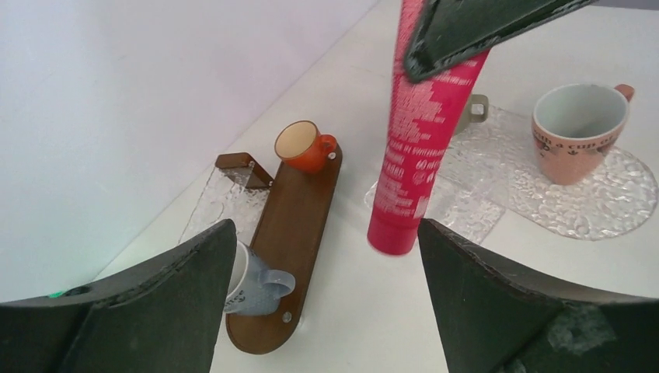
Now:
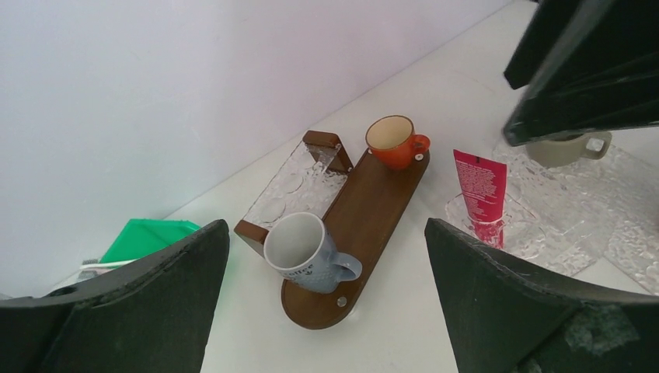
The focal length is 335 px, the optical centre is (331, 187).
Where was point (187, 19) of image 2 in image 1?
[53, 67]
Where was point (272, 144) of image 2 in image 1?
[189, 177]
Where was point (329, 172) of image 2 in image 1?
[251, 191]
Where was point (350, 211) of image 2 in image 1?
[278, 225]
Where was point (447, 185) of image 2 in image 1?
[363, 176]
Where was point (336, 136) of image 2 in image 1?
[247, 154]
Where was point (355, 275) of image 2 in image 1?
[289, 288]
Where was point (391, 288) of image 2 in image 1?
[332, 289]
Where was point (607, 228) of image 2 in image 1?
[503, 180]
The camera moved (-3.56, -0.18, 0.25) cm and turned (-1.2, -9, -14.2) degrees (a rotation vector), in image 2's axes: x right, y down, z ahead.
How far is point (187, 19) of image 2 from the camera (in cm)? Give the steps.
In image 1: (53, 67)
Lens distortion: small
With the camera's turn undone = (53, 67) rotated by (1.2, 9, 14.2) degrees = (163, 19)
Shift in x = 163 - 187 = -24 px
Pixels from centre = 163 - 331 = -168 px
Depth = (focal length * move right - pixels from centre * move ahead) / shift = (335 * (-3.56) - (-168) * 0.25) / (-24) = (-1192.6 - (-42)) / (-24) = -1150.6 / (-24) = 47.9 cm
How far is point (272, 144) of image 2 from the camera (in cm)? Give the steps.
In image 1: (189, 177)
Lens distortion: small
With the camera's turn undone = (189, 177) rotated by (1.2, 9, 14.2) degrees = (254, 144)
Shift in x = 254 - 272 = -18 px
Pixels from centre = 254 - 331 = -77 px
Depth = (focal length * move right - pixels from centre * move ahead) / shift = (335 * (-3.56) - (-77) * 0.25) / (-18) = (-1192.6 - (-19.25)) / (-18) = -1173.35 / (-18) = 65.2 cm
